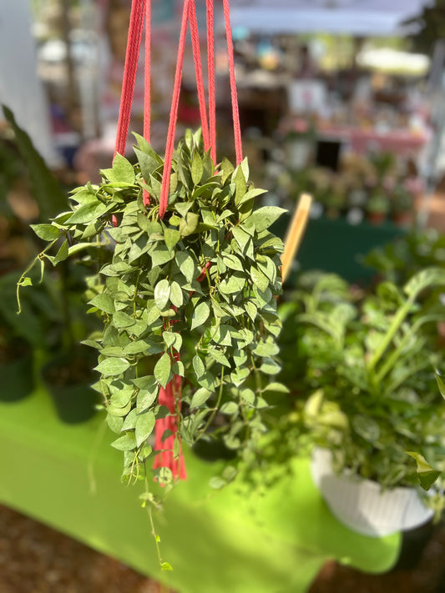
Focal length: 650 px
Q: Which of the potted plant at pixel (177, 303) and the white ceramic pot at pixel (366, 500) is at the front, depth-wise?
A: The potted plant is nearer.
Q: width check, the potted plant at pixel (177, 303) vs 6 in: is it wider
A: Yes.
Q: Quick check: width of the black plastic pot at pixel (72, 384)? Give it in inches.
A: Maybe 5.6 in.
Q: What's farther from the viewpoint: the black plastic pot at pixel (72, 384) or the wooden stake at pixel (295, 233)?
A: That would be the black plastic pot.
